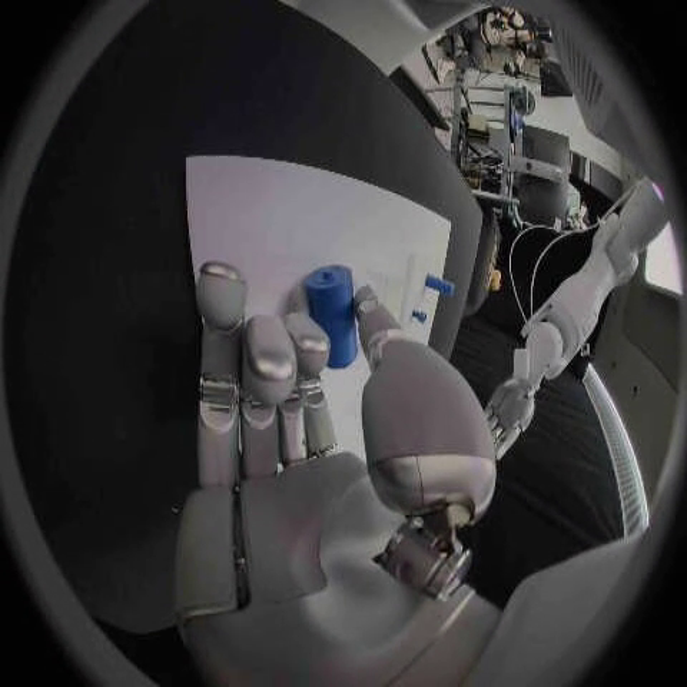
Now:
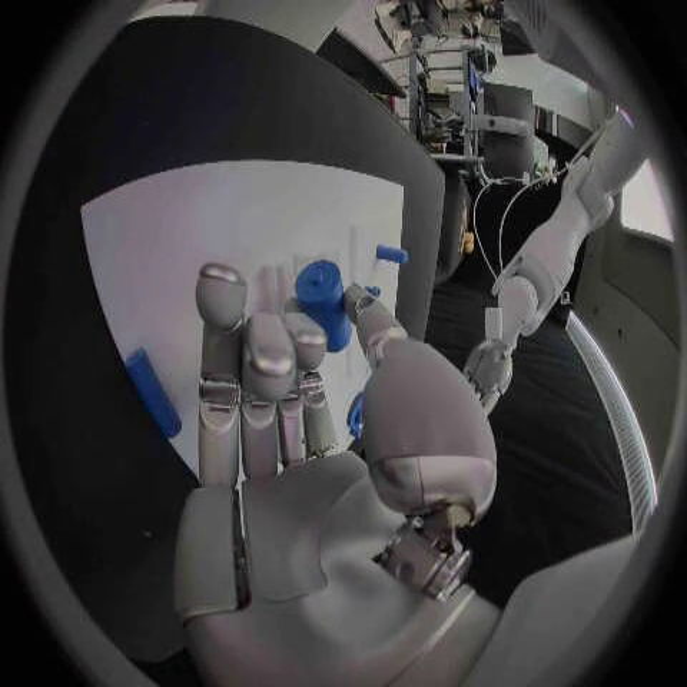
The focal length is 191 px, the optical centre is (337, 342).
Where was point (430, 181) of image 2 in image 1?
[471, 217]
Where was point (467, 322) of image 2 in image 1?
[488, 361]
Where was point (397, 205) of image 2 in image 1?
[443, 238]
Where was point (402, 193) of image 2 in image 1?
[449, 227]
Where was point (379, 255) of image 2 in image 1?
[428, 284]
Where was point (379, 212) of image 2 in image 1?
[431, 243]
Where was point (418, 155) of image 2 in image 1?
[464, 190]
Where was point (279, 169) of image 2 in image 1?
[362, 187]
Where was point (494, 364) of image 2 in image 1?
[517, 402]
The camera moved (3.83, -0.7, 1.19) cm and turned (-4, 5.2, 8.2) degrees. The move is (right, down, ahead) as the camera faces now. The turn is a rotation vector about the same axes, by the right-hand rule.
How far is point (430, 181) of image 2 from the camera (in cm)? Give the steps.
Match in image 1: (471, 217)
Lens distortion: too large to triangulate
Depth ≈ 39.1 cm
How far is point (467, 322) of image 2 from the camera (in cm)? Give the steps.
Match in image 1: (488, 361)
Lens distortion: too large to triangulate
Depth ≈ 166.6 cm
